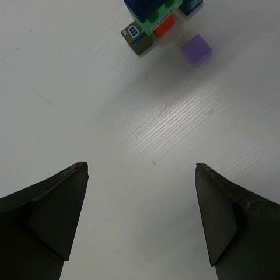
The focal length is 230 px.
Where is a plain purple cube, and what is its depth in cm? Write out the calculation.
Location: (197, 49)
Edges: (186, 59), (206, 43)
Span in pixels = √((206 - 186)² + (59 - 43)²) = 26 px
True span ≈ 3.2 cm
Depth = focal length × true span / span in pixels = 230 × 3.2 / 26 = 28.3 cm
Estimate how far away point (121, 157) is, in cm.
33.5
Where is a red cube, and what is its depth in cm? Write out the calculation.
Location: (164, 26)
Edges: (156, 35), (174, 17)
Span in pixels = √((174 - 156)² + (35 - 17)²) = 25 px
True span ≈ 3.3 cm
Depth = focal length × true span / span in pixels = 230 × 3.3 / 25 = 30.4 cm
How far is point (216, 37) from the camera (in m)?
0.30
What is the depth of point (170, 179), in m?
0.32
